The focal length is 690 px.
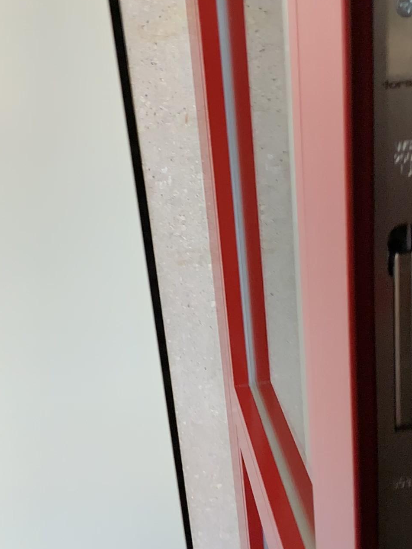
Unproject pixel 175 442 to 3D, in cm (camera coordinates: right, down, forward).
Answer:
(-5, 27, 112)

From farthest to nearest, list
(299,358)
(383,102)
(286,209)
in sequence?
(286,209), (299,358), (383,102)

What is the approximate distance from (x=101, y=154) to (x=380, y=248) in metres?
0.77

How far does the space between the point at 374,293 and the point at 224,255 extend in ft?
1.60

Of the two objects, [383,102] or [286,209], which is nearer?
[383,102]

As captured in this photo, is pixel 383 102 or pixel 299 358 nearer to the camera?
pixel 383 102

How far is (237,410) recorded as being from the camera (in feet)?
2.81

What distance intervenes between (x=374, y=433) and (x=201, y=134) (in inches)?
22.4

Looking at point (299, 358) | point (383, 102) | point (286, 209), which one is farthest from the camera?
point (286, 209)

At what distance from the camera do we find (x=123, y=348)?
1160mm

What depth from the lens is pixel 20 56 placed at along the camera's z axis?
0.97 meters

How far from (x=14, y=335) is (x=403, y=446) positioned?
34.2 inches

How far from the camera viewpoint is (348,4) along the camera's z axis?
0.90ft

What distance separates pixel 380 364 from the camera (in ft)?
1.10

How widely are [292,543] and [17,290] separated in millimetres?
604

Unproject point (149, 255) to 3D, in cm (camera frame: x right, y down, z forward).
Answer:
(-9, -3, 113)

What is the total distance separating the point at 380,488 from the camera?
367mm

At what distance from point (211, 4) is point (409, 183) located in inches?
18.7

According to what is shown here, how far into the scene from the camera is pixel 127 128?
1.01 m

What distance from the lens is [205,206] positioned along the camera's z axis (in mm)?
893

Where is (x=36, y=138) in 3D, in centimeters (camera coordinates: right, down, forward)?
(-25, -20, 101)

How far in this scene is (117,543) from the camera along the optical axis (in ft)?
4.29
